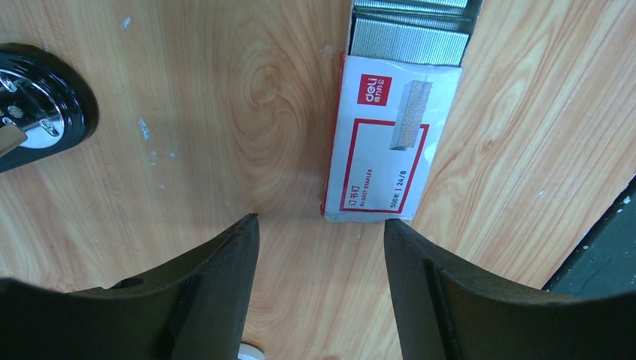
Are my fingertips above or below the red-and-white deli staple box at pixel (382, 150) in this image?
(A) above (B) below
B
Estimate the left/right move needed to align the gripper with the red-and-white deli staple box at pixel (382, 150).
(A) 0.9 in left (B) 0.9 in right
B
